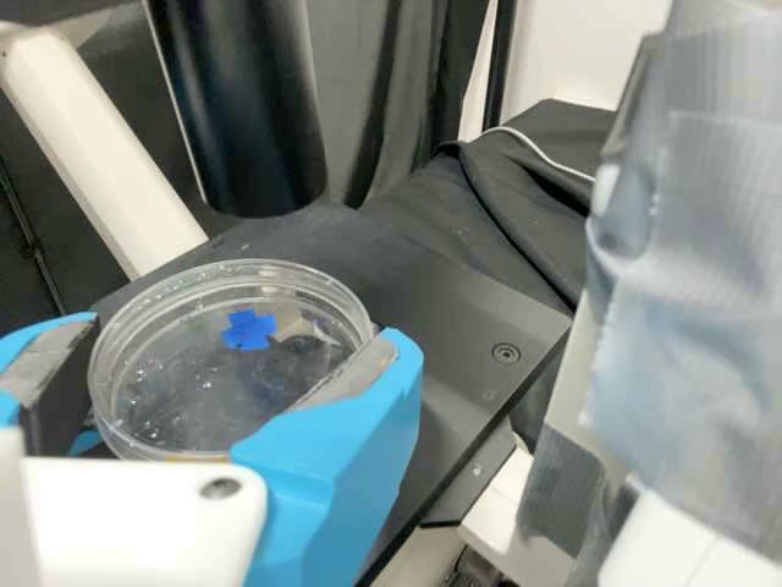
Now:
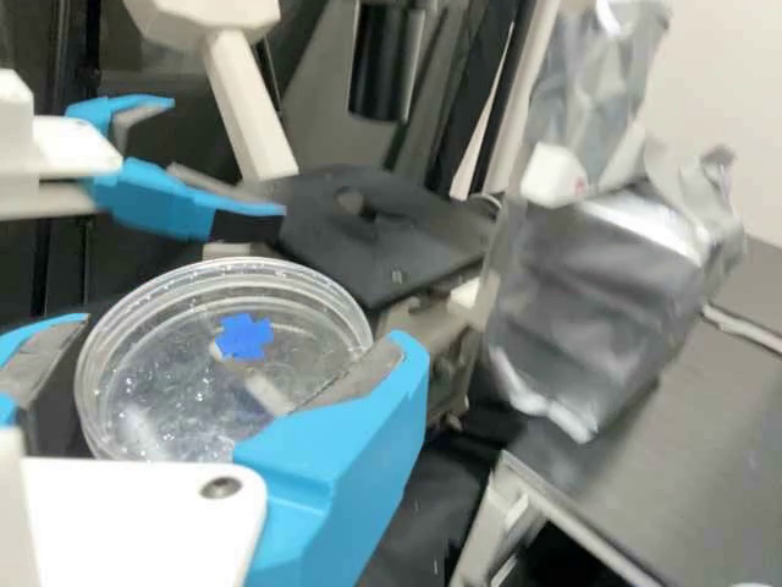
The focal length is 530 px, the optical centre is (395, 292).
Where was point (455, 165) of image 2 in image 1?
[463, 82]
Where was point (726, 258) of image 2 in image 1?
out of view
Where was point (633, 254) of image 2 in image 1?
out of view
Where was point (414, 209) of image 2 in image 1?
[388, 294]
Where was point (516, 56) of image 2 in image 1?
out of view
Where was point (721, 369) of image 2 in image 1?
out of view
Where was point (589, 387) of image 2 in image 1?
out of view
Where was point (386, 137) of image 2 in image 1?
[369, 69]
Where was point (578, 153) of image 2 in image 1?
out of view
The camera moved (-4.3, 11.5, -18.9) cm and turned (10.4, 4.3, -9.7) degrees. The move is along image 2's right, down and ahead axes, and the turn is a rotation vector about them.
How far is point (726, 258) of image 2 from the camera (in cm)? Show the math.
Same point in image 1: out of view, so can't triangulate
Depth by eye ≈ 27.5 cm
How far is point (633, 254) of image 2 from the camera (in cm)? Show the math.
Same point in image 1: out of view, so can't triangulate
Depth by eye ≈ 25.5 cm
